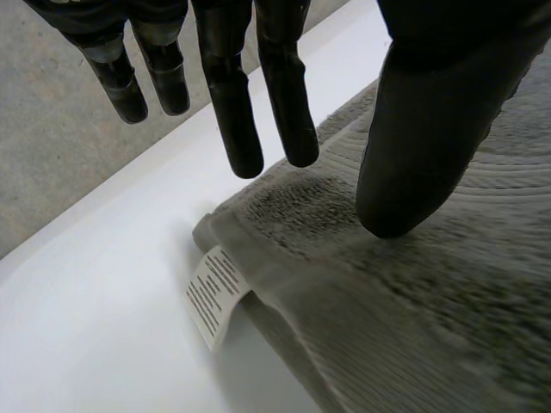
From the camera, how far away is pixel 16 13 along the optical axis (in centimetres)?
43.6

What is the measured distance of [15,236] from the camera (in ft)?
1.656

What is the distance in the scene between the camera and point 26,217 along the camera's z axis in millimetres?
505

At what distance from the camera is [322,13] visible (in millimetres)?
636

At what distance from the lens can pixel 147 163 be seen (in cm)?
46.9

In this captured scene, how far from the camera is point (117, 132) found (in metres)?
0.530

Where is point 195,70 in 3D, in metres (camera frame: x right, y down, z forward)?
(-0.135, -0.231, 0.558)

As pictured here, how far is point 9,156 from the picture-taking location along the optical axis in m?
0.474

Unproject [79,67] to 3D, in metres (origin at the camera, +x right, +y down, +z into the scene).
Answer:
(-0.284, -0.205, 0.483)

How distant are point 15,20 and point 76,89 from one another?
10.0cm

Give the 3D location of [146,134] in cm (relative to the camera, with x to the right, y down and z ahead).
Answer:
(-21.2, -12.3, 55.1)

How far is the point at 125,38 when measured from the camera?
0.498 meters

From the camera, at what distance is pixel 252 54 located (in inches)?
23.49

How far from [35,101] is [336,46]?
42.6 cm
